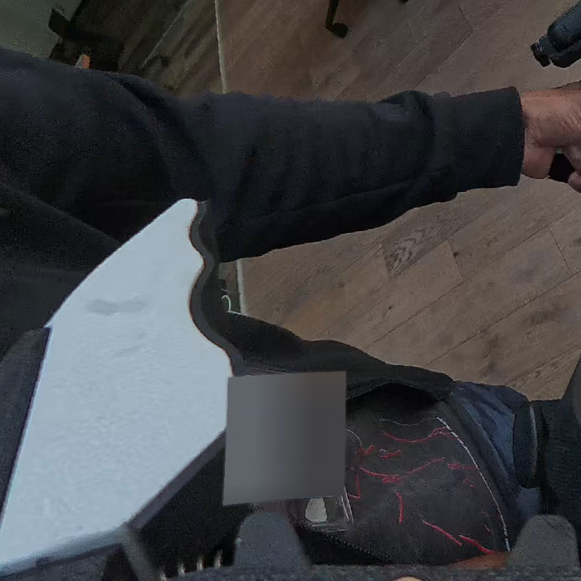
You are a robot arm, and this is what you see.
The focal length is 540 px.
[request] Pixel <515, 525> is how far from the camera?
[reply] 30.1 cm
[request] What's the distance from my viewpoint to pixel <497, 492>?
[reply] 30.8 cm
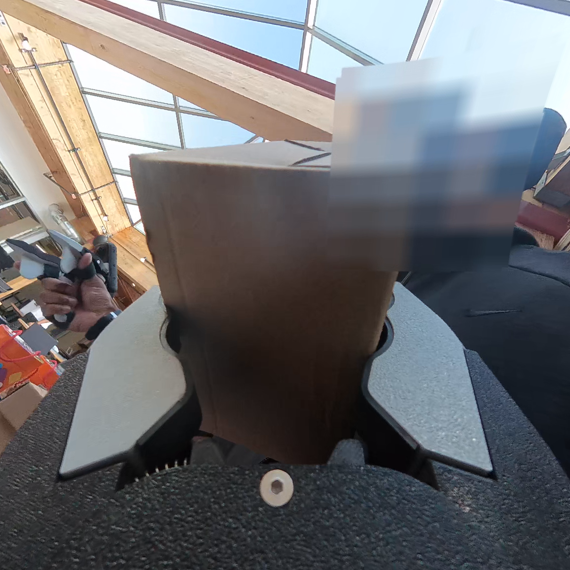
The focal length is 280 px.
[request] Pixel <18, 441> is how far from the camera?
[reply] 5.7 cm
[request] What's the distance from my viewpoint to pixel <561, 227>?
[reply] 145.2 cm
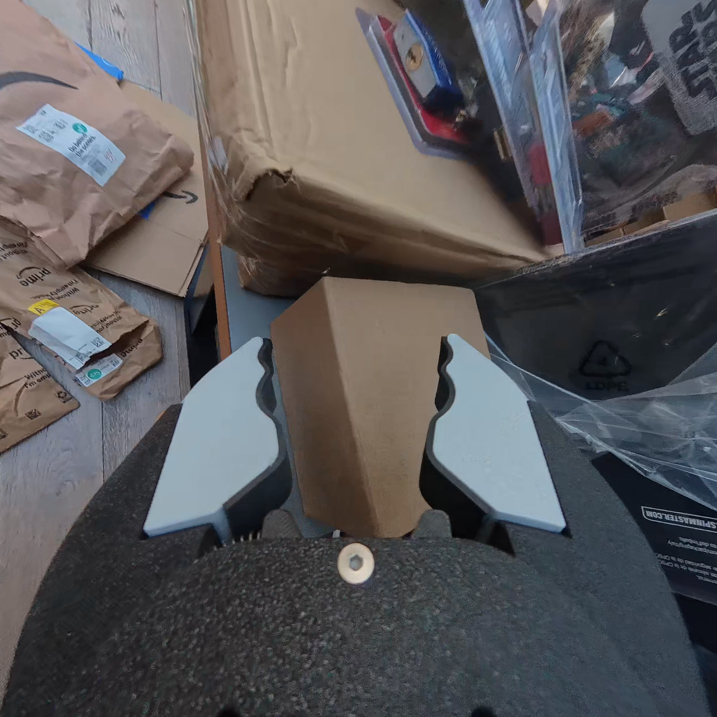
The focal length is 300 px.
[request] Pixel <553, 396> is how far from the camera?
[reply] 21.2 cm
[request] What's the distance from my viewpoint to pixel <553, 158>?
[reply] 18.9 cm
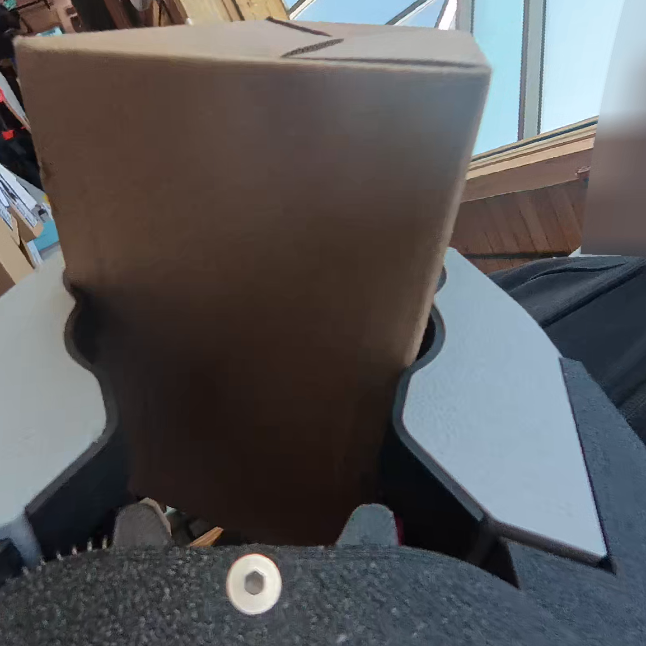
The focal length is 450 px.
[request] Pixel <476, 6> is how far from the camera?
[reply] 426.6 cm
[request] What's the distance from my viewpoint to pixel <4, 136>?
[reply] 350.0 cm
